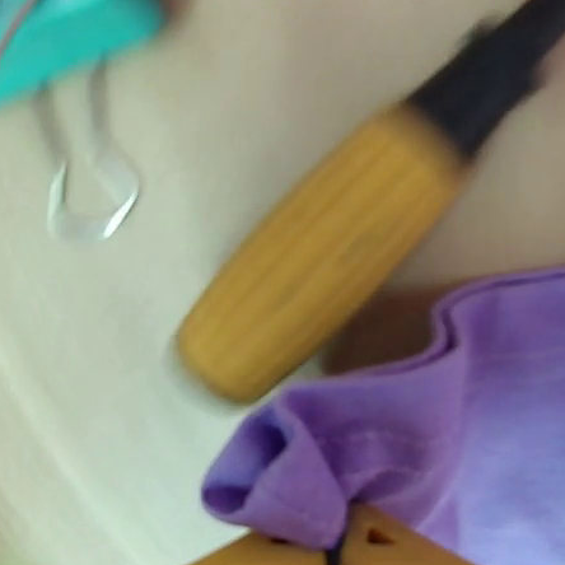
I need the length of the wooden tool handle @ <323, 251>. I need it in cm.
5.3 centimeters.

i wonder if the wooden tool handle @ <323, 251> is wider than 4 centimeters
No.

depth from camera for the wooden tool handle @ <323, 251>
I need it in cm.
7.8 centimeters.

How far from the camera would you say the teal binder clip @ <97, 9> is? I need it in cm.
7.4 centimeters.

